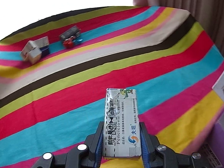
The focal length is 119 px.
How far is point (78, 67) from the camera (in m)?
0.287
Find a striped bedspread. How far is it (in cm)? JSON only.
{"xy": [65, 99], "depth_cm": 20.9}
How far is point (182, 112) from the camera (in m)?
0.188
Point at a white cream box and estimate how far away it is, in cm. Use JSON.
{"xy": [120, 122], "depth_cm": 10.6}
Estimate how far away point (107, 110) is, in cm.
11.3
